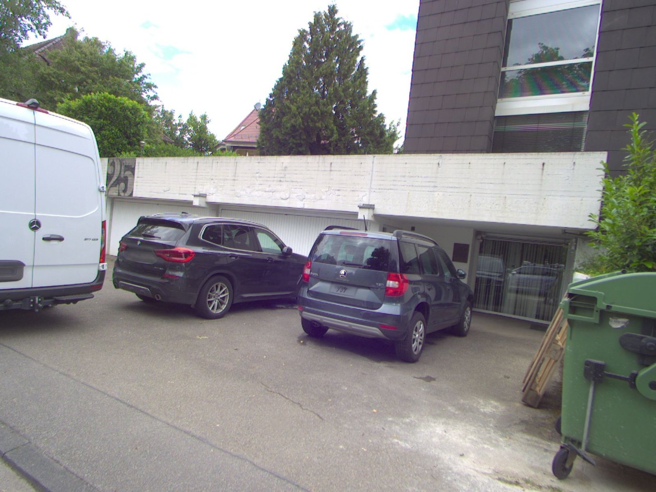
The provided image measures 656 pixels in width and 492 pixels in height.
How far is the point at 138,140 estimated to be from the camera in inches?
617

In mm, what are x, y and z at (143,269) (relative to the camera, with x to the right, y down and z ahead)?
(-2870, 345, 6172)

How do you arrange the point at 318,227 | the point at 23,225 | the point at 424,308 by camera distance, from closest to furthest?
the point at 23,225 → the point at 424,308 → the point at 318,227

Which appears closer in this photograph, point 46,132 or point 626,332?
point 626,332

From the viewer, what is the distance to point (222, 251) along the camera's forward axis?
22.0 feet

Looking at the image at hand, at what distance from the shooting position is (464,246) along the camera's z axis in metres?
10.6

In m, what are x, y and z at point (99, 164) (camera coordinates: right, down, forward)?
(-3.05, -1.05, 5.31)

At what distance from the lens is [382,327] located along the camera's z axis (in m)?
5.00

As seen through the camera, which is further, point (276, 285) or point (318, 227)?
point (318, 227)

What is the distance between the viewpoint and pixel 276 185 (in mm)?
10711

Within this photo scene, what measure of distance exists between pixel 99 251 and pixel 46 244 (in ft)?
2.23

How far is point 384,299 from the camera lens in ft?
16.7

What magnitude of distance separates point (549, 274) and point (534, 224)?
3097mm

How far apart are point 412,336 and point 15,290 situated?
15.5 feet

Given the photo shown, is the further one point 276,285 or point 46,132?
point 276,285

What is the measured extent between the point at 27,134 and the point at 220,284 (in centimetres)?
326

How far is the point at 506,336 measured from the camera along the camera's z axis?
316 inches

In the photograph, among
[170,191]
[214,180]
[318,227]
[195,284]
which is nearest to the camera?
[195,284]

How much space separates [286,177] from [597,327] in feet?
28.4

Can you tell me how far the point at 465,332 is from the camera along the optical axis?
7.44 meters

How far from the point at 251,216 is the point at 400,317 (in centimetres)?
777

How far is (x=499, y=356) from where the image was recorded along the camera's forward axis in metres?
6.26

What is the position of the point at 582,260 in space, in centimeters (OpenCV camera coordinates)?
(481, 28, 788)
